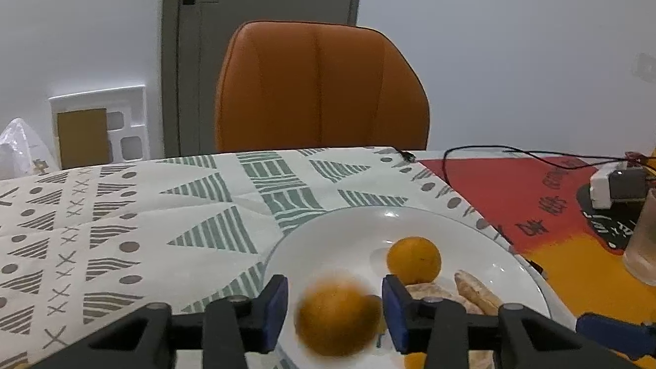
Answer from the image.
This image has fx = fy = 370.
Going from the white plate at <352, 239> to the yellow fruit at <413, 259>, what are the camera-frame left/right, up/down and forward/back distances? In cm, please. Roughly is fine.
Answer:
right by 4, down by 1, back by 3
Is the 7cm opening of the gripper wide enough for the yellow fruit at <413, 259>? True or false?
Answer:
True.
